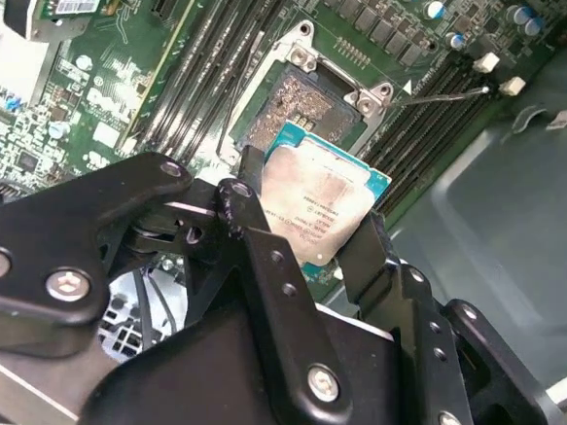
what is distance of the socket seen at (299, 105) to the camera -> Around 8.9 inches.
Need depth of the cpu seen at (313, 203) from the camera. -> Its depth is about 5.7 inches.
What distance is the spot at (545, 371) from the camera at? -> 5.0 inches from the camera.
